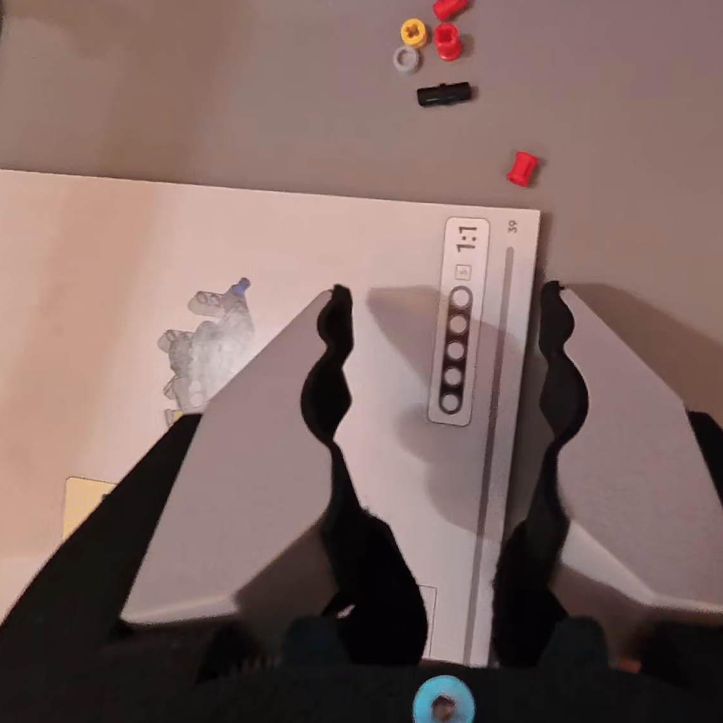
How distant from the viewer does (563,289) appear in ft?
0.401

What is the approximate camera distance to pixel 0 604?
212 mm

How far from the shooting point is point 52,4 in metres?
0.196

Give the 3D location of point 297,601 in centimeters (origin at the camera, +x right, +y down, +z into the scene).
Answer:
(-0.7, 3.1, 7.0)

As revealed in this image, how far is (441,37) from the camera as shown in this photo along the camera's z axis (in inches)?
5.85

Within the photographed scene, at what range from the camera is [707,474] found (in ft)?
0.237

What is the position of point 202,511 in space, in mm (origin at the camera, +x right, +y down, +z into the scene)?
(-22, 21, 80)

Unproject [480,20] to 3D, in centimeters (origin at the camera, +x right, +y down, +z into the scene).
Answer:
(3.7, -10.4, 15.0)

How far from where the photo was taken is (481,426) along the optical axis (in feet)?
0.505

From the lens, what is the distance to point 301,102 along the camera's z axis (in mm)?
169

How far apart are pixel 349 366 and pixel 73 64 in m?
0.141

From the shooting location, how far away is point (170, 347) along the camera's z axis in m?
0.186

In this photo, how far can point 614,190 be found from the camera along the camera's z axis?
0.140m
